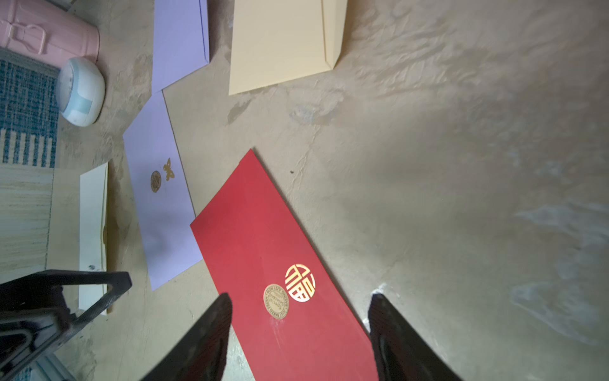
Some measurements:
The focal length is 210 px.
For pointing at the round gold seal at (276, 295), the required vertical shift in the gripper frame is down.
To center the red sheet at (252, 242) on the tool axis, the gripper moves 4 cm to the left and 4 cm down.
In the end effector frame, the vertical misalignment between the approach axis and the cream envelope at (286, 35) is 12 cm up.
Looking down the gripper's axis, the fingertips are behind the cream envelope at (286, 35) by 16 cm.
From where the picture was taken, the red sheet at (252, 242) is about 19 cm away.
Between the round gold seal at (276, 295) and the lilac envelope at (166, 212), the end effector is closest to the round gold seal.
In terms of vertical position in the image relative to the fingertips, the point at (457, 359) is further down.
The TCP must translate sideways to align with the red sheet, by 4 cm to the left.
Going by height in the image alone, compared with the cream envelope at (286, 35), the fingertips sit lower.
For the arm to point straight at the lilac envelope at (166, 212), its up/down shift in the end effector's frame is 5 cm down.
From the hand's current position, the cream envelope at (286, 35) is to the left.
